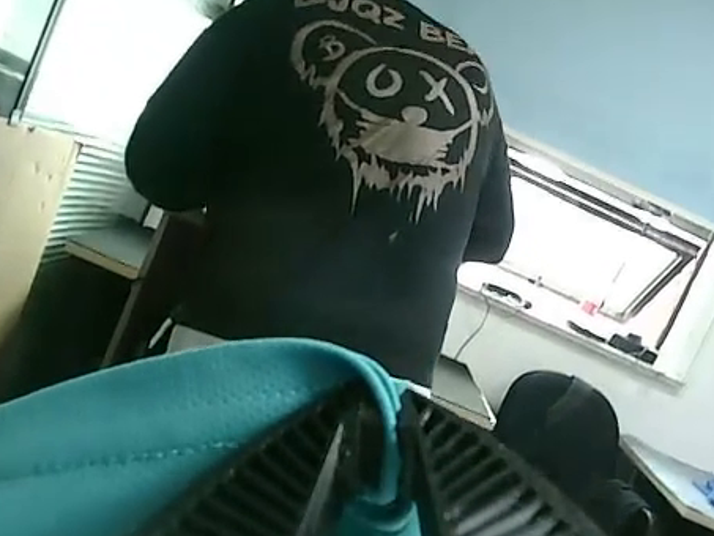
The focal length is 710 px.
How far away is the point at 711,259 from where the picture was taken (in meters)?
2.235

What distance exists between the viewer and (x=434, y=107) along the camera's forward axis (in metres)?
0.901

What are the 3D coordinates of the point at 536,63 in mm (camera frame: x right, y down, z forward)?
(550, -624, 2166)

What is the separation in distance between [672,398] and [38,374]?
1.927 meters

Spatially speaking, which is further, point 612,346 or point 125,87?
point 612,346

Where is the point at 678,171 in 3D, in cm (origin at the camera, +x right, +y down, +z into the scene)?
(101.1, -30.7, 217.9)

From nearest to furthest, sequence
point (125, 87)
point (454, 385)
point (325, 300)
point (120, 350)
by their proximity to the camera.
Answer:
point (325, 300), point (120, 350), point (125, 87), point (454, 385)

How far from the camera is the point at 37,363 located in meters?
1.884

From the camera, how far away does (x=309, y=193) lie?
907mm

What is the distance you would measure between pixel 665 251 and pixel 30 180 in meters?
1.828

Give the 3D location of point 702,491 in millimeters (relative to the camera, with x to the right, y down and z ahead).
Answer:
(1009, 653, 1985)

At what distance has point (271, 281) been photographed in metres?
0.903

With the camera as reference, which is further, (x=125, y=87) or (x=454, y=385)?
(x=454, y=385)

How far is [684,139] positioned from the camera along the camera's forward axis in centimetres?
216.6

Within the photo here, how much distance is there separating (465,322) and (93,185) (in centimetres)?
119.3

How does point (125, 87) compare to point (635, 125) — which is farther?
point (635, 125)

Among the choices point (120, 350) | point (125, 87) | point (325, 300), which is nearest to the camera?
point (325, 300)

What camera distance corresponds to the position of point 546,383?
85.73 inches

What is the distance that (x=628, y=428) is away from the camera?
2323 millimetres

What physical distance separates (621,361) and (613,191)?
22.33 inches

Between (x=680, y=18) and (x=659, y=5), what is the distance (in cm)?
7.4

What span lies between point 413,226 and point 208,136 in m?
0.303

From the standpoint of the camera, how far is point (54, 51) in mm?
1336
